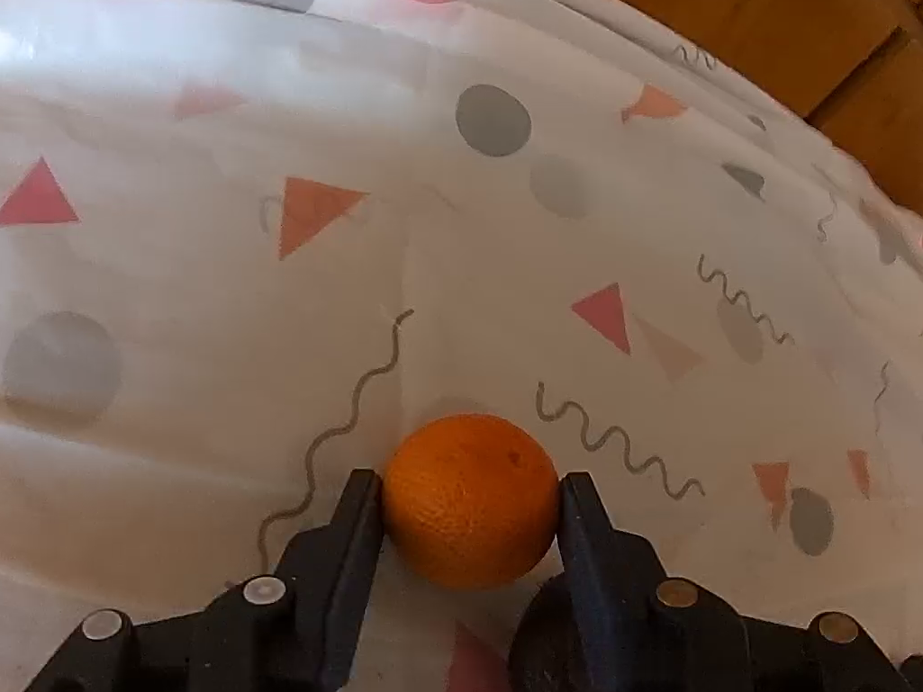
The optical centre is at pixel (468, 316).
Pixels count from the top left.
**Question:** From the gripper camera's point of view, where exactly is the dark avocado? Please answer with x, y, z in cm using the axes x right, y up, z backward.
**Answer:** (1.9, -7.2, -10.5)

